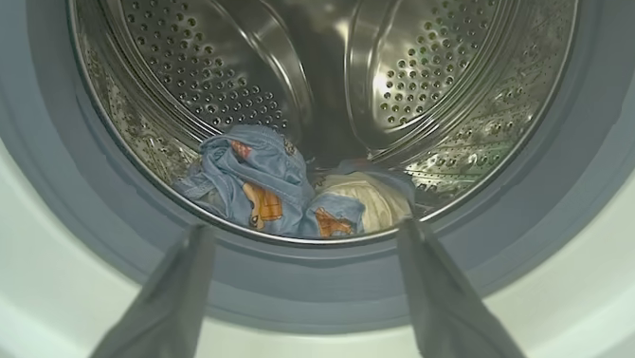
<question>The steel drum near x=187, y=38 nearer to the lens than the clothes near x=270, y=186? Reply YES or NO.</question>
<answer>NO</answer>
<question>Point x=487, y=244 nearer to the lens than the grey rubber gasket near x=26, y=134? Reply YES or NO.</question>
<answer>NO</answer>
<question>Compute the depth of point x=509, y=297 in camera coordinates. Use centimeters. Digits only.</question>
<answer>29.7</answer>
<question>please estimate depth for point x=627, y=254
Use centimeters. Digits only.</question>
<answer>28.2</answer>
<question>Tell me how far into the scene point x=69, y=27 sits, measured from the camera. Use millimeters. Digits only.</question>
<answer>245</answer>
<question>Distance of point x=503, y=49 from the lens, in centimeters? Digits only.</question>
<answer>54.1</answer>
